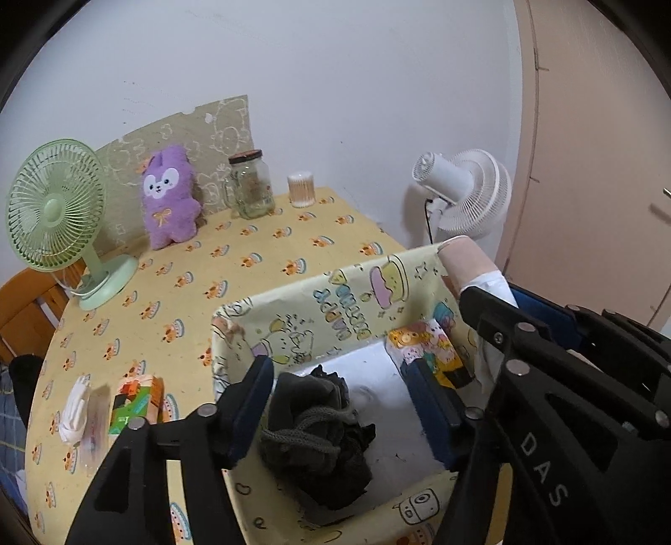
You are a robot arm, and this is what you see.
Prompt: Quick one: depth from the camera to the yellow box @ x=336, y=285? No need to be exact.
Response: That's 18 cm.

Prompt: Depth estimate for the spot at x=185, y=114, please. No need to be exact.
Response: 39 cm, roughly.

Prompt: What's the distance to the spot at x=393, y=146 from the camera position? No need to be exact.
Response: The spot at x=393, y=146 sits about 65 cm away.

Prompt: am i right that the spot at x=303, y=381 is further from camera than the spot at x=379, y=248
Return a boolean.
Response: False

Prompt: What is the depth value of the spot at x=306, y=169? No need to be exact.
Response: It's 60 cm away.

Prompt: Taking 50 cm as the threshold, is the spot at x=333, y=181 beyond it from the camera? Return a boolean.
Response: True

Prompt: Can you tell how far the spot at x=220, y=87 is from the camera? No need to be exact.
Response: The camera is 39 cm from the spot at x=220, y=87.

